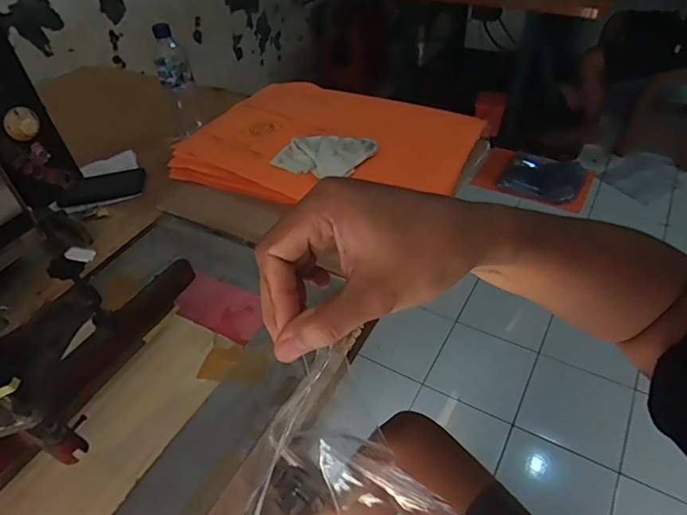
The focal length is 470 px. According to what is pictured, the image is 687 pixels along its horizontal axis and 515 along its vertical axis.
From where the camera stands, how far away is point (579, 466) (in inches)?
55.25

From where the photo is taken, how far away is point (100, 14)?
72.46 inches

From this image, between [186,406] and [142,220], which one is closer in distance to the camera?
[186,406]

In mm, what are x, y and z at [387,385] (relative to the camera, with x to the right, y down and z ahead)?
(150, 442, 1614)

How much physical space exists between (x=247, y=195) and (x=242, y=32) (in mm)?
2074

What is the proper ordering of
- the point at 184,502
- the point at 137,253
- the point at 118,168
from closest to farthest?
the point at 184,502 < the point at 137,253 < the point at 118,168

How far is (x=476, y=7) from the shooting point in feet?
8.145

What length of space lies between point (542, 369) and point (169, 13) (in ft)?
6.965

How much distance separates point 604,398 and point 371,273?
145.7cm

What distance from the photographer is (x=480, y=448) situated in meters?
1.513

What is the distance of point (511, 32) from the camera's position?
246.7 cm

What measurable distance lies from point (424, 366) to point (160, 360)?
1.121m

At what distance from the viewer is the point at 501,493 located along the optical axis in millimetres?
706

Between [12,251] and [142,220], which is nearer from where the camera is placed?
[12,251]

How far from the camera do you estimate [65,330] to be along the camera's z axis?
486mm

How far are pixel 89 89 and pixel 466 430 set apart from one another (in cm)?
157.6

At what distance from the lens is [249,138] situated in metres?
0.957

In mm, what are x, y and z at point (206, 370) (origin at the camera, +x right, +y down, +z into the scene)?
(-175, 144, 598)

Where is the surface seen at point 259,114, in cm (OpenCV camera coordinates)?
(-18.2, -31.0, 102.8)

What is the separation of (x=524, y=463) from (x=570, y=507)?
0.166 m

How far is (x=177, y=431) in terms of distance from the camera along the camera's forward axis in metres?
0.556

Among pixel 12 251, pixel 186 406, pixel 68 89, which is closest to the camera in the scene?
pixel 186 406

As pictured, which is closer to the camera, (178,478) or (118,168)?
(178,478)
